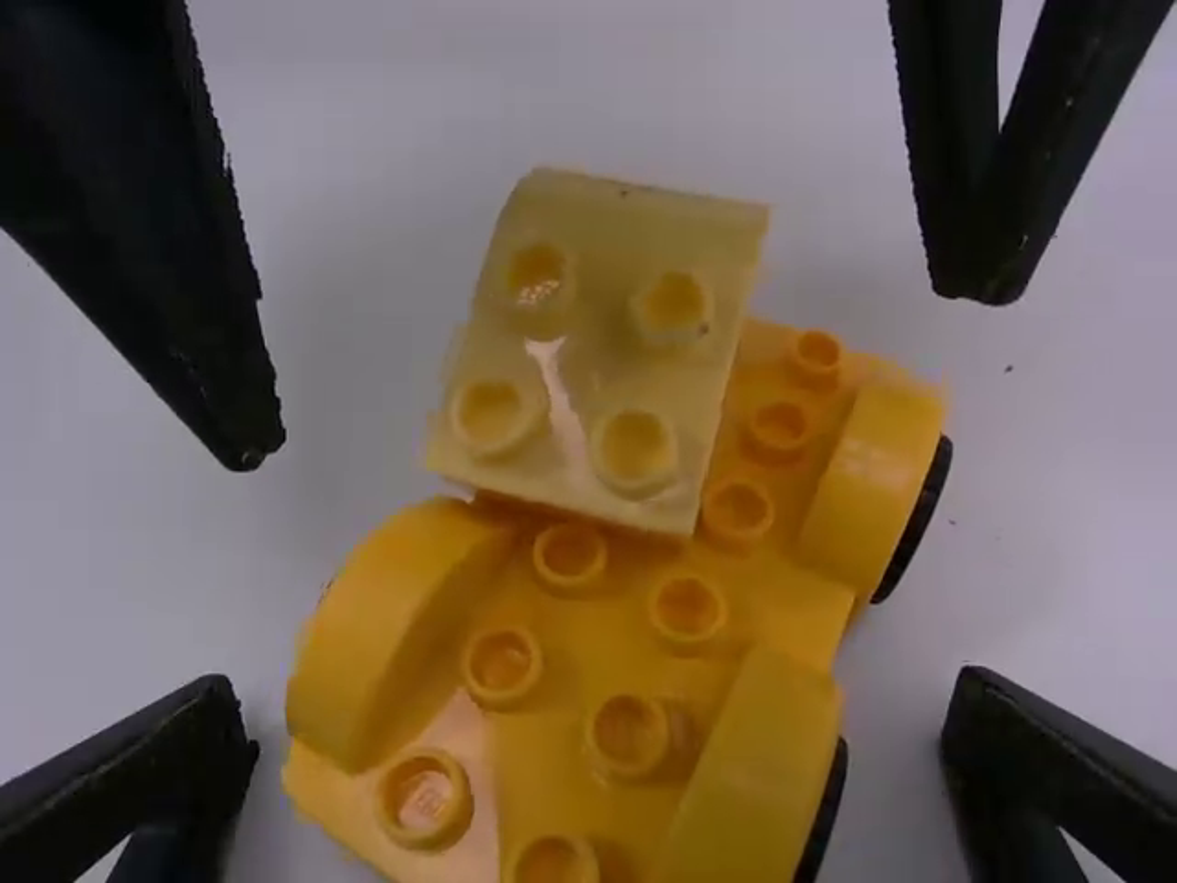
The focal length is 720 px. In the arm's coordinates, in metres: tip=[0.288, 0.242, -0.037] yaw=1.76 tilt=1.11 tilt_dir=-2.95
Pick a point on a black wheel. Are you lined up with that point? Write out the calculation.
Black wheel: at (811, 850)
Going straight down, the gripper lands at: (596, 714)
Gap right in the picture ≈ 0.021 m
Gap up in the picture ≈ -0.018 m
Picture right, in the arm's axes = (cos(yaw), sin(yaw)) = (cos(1.76), sin(1.76)) = (-0.188, 0.982)
Picture up, in the arm's axes = (-sin(yaw), cos(yaw)) = (-0.982, -0.188)
Move = gap right * picture right + gap up * picture up = 0.021 * (-0.188, 0.982) + (-0.018) * (-0.982, -0.188) = (0.014, 0.024) m
New position = tip + move = (0.288, 0.242) + (0.014, 0.024) = (0.302, 0.266) m
Distance to move = sqrt(0.014^2 + 0.024^2) = 0.028 m
Lined up (within 0.02 m)? 0.028 >= 0.02, so no
